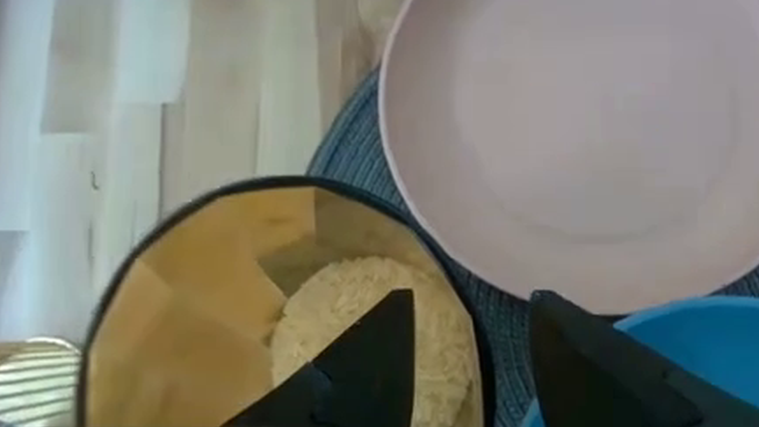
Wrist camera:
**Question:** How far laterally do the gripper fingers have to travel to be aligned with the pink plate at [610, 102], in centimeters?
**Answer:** 8 cm to the right

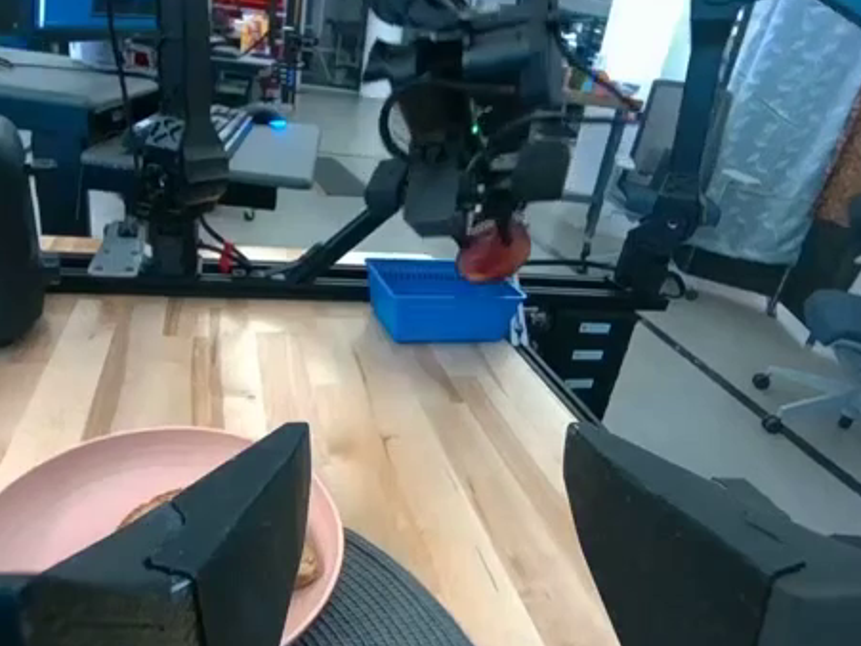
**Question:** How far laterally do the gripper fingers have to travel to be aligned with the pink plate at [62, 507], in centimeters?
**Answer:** 20 cm to the left

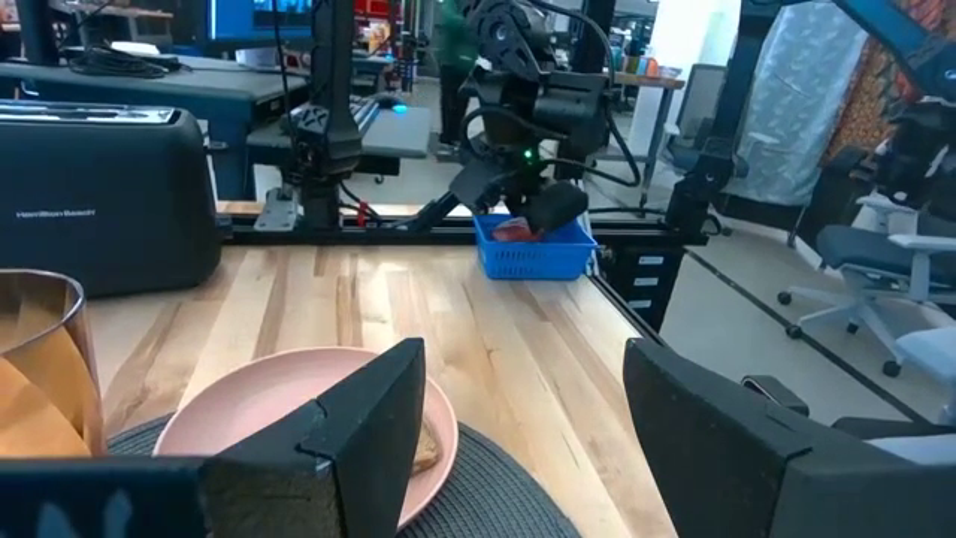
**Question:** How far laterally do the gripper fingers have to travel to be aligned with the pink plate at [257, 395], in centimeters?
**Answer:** 19 cm to the left

